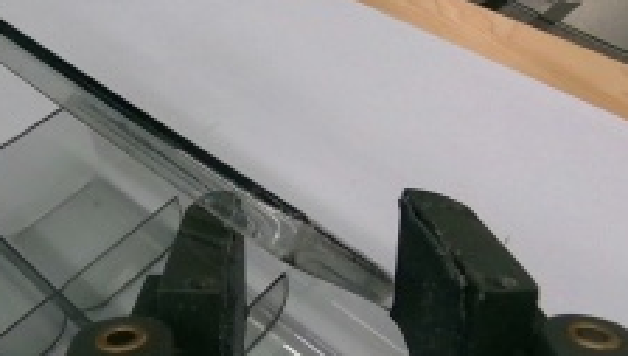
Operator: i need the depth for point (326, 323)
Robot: Point (326, 323) sits about 23 cm away.
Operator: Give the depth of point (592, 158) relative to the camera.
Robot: That's 30 cm.
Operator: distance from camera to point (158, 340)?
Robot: I'd estimate 7 cm.
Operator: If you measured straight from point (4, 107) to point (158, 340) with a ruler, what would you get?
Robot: About 31 cm, straight-line.
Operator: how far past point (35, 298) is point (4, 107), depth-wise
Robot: by 9 cm
